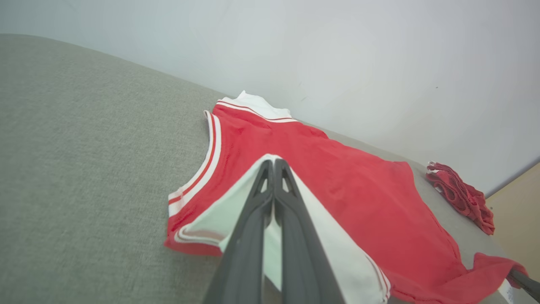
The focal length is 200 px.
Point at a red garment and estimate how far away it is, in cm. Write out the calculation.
Pixel: (460, 193)
Opposite edges: (454, 207), (471, 185)
Size in the image = √((471 − 454)² + (207 − 185)²) = 28 px
Real size ≈ 6.0 cm
Depth = focal length × real size ÷ size in the image = 200 × 6.0 ÷ 28 = 42.9 cm
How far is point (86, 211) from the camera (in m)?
0.15
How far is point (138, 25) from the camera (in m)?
0.44
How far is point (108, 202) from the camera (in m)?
0.16
